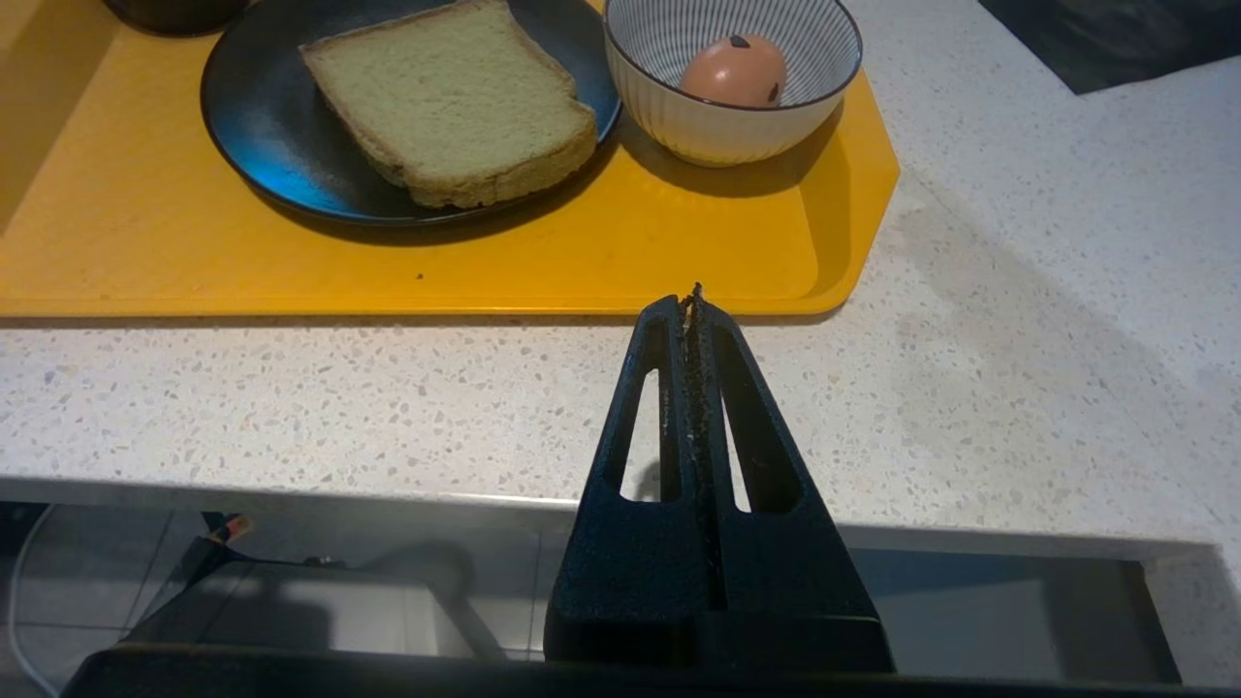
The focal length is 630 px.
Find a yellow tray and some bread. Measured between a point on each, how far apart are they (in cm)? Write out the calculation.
Yellow tray: at (143, 236), depth ≈ 27.3 cm
Bread: at (450, 95), depth ≈ 27.9 cm
Difference across the image ≈ 14.9 cm
Depth difference = 27.9 - 27.3 = 0.6 cm
Straight-line distance = √(difference across the image² + depth difference²) = √(14.9² + 0.6²) = 14.9 cm
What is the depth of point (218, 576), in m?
0.80
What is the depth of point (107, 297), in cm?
25.8
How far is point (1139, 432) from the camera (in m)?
0.27
